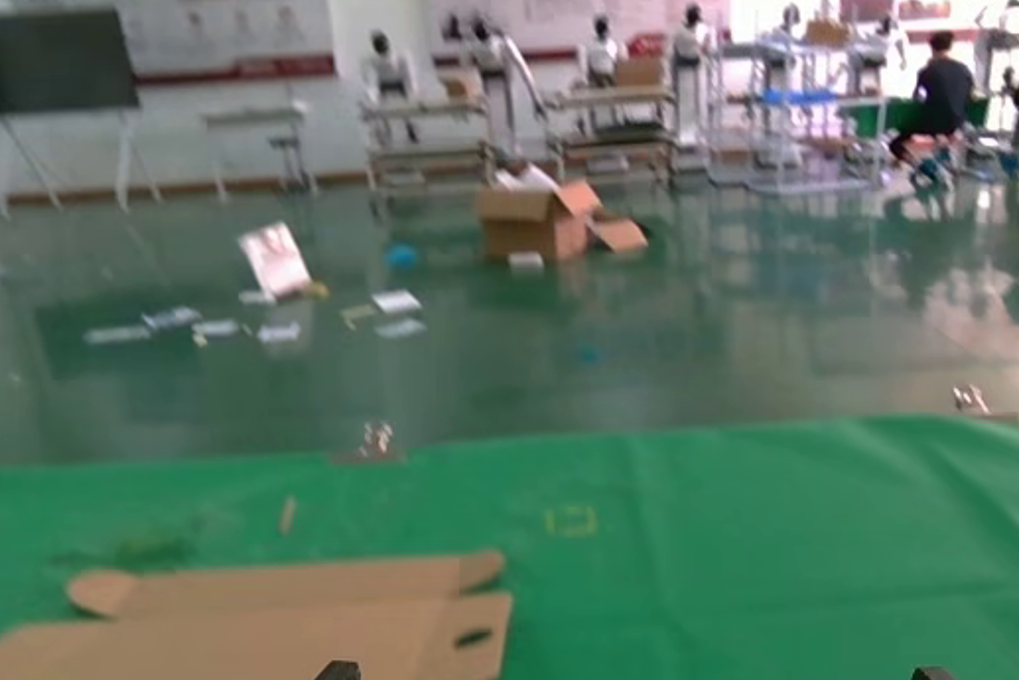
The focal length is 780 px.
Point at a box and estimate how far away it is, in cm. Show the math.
Position in the image: (521, 221)
Opposite edges: (482, 226), (587, 219)
Size in pixels = √((587 - 482)² + (226 - 219)²) = 105 px
Actual size ≈ 59.2 cm
Depth = focal length × actual size / size in pixels = 780 × 59.2 / 105 = 439.8 cm
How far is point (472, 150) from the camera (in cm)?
658.2
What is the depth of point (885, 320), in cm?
359.6
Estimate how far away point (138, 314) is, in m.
3.884
